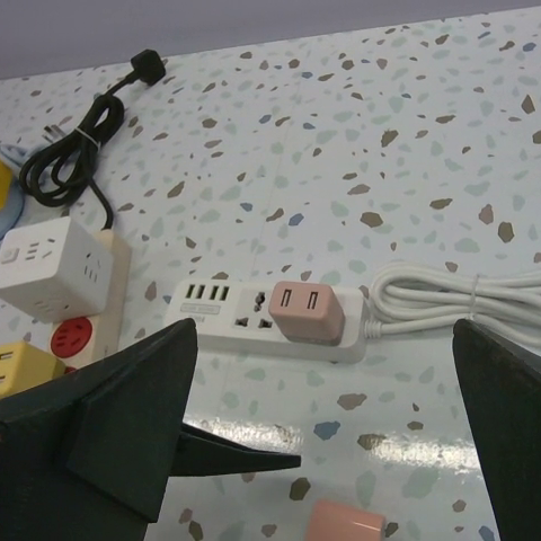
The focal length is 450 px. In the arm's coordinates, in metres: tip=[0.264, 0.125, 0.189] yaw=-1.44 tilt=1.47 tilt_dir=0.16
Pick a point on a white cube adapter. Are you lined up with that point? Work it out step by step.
White cube adapter: at (52, 269)
Where the gripper would land, going straight down: (386, 449)
Offset right in the picture ≈ -0.225 m
Offset up in the picture ≈ 0.113 m
Picture right, in the arm's axes = (cos(yaw), sin(yaw)) = (cos(-1.44), sin(-1.44)) = (0.130, -0.991)
Picture up, in the arm's axes = (-sin(yaw), cos(yaw)) = (0.991, 0.130)
Move = offset right · picture right + offset up · picture up = -0.225 · (0.130, -0.991) + 0.113 · (0.991, 0.130) = (0.083, 0.238) m
Goal = tip + move = (0.264, 0.125) + (0.083, 0.238) = (0.347, 0.363) m
Distance to move = √(0.083² + 0.238²) = 0.252 m
Lined up (within 0.02 m)? 0.252 ≥ 0.02, so no
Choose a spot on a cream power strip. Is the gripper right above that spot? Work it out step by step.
Cream power strip: at (230, 310)
Where the gripper would land, going straight down: (386, 449)
Offset right in the picture ≈ -0.109 m
Offset up in the picture ≈ 0.099 m
Picture right, in the arm's axes = (cos(yaw), sin(yaw)) = (cos(-1.44), sin(-1.44)) = (0.130, -0.991)
Picture up, in the arm's axes = (-sin(yaw), cos(yaw)) = (0.991, 0.130)
Move = offset right · picture right + offset up · picture up = -0.109 · (0.130, -0.991) + 0.099 · (0.991, 0.130) = (0.084, 0.121) m
Goal = tip + move = (0.264, 0.125) + (0.084, 0.121) = (0.348, 0.246) m
Distance to move = √(0.084² + 0.121²) = 0.147 m
Lined up (within 0.02 m)? 0.147 ≥ 0.02, so no
